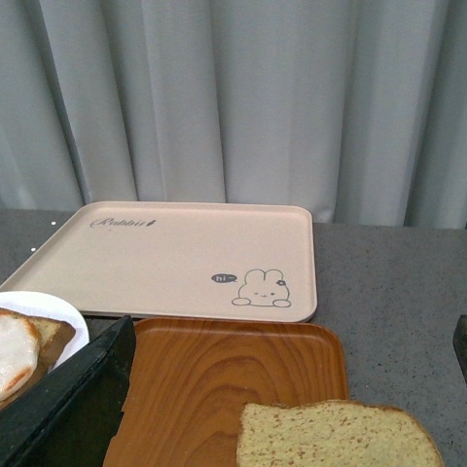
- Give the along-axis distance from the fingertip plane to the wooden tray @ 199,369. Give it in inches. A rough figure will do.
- Around 7in to go.
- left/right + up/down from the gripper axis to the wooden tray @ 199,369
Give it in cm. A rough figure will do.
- Shift 6cm to the left and 23cm down.
